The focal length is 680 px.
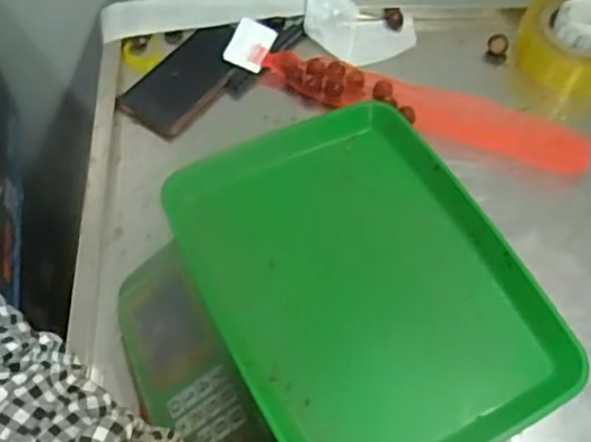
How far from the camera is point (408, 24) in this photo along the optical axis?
83.7 cm

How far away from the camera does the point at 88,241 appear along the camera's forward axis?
62.5 cm

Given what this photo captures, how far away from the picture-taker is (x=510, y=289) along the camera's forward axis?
51.5 centimetres

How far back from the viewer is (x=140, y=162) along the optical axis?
2.325 feet

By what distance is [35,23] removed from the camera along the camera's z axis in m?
0.904

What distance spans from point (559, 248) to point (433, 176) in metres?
0.175

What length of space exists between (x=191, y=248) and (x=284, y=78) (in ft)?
1.059

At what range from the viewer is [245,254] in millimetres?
523

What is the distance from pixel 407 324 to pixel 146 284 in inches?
8.46

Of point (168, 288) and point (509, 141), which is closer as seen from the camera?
point (168, 288)

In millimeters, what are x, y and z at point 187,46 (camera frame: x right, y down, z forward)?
(-125, -203, 799)

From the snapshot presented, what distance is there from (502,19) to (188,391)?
0.603m

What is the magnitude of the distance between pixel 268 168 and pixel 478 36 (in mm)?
416

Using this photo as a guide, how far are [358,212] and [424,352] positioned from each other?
0.127m

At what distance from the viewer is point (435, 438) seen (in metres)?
0.457

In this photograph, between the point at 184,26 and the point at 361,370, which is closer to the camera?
the point at 361,370

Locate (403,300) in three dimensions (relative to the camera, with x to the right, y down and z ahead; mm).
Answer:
(82, 61, 518)

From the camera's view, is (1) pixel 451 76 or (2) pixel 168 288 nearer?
(2) pixel 168 288

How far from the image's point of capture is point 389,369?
48.7 centimetres

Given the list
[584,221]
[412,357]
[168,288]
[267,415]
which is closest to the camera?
[267,415]

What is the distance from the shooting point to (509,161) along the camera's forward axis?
721 millimetres

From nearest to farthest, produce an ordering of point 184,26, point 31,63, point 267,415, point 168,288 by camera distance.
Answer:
1. point 267,415
2. point 168,288
3. point 184,26
4. point 31,63

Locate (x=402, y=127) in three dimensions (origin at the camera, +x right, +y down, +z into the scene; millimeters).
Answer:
(93, -81, 595)
